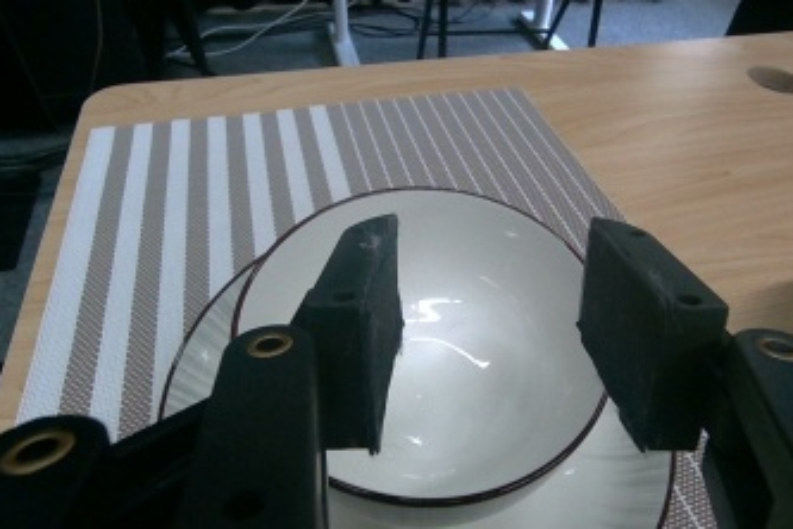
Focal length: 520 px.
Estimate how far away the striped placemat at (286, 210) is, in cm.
31.4
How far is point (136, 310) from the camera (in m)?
0.238
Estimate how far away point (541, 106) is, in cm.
39.2
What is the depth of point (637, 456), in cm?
18.3
